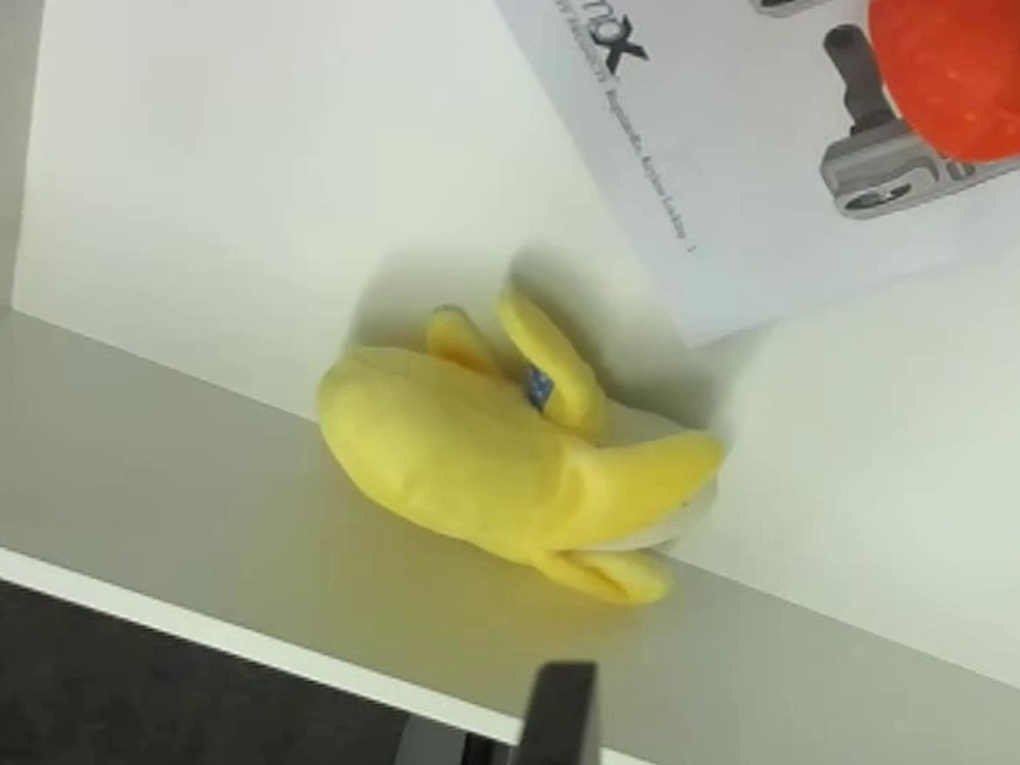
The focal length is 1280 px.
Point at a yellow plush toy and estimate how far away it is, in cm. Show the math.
Location: (501, 457)
Endpoints: (346, 356), (702, 508)
Apparent size = √((702 - 346)² + (508 - 356)²) = 387 px
Actual size ≈ 12.0 cm
Depth = focal length · actual size / apparent size = 1280 · 12.0 / 387 = 39.7 cm
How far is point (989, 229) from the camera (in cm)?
36.5
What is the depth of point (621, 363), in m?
0.416
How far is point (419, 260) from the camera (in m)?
0.401
